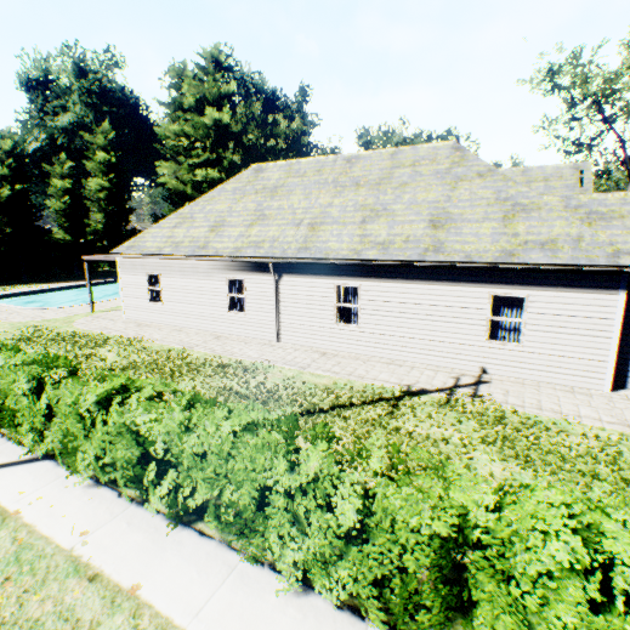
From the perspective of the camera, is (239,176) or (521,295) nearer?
(521,295)

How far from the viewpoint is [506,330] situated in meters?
12.3

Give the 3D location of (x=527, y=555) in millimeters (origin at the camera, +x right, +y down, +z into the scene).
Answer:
(1857, 2115, 3575)

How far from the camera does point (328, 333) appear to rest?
48.0ft

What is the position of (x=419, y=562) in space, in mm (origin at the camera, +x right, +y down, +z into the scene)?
(1044, 2509, 4042)

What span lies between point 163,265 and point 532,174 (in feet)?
69.3

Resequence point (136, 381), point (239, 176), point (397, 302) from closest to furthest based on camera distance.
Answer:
point (136, 381) → point (397, 302) → point (239, 176)

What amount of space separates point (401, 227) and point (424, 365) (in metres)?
4.78

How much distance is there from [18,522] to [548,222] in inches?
559

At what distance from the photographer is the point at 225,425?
18.1 ft

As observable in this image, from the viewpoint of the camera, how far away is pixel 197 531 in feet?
18.7

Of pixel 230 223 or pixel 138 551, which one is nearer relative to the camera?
pixel 138 551

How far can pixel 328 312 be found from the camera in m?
14.5

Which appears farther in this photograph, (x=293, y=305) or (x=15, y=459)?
(x=293, y=305)

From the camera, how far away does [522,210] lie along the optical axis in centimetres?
1247

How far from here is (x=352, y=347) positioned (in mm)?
14288

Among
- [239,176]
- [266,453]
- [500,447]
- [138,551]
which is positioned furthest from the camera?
[239,176]

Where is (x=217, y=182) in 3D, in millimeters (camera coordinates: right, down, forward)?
(-11371, -15373, 44237)

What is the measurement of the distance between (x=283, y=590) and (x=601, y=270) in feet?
34.1

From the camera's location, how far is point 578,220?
1201 cm

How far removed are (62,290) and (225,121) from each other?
2486 cm

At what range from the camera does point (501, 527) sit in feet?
11.9

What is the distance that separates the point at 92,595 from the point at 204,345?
36.1 ft
